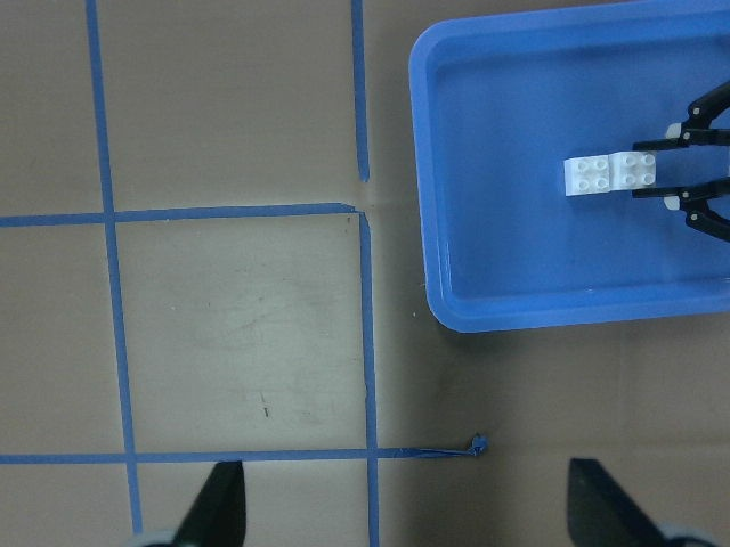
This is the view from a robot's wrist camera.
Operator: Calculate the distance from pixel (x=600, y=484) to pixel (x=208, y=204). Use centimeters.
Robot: Best guess: 43.7cm.
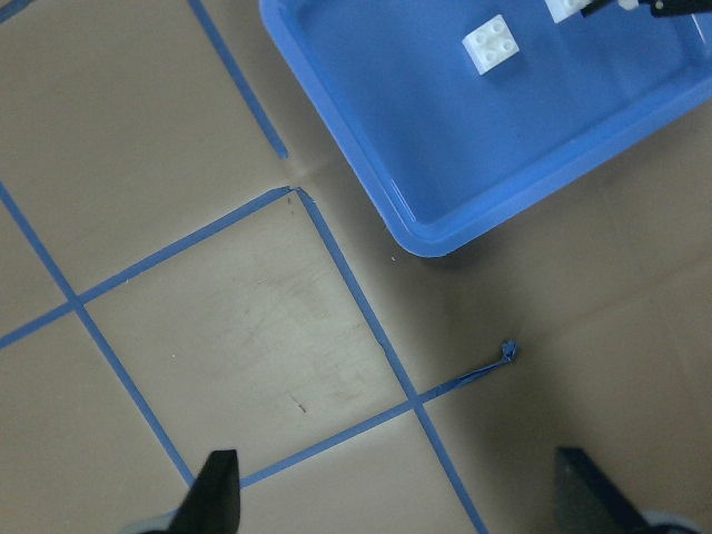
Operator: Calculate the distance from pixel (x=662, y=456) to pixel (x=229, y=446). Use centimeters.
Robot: Best guess: 43.5cm.
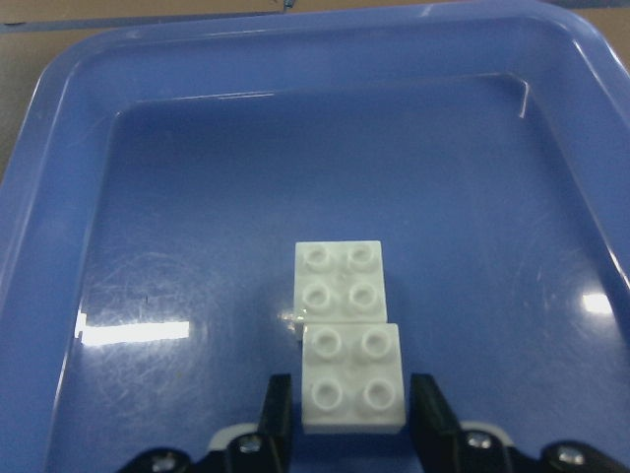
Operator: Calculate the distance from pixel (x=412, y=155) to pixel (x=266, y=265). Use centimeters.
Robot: Best guess: 8.9cm.
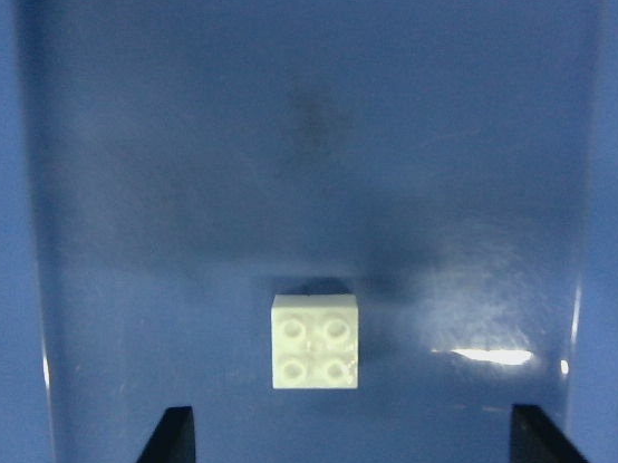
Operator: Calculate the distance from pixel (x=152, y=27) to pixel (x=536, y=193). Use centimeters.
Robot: Best guess: 16.1cm.
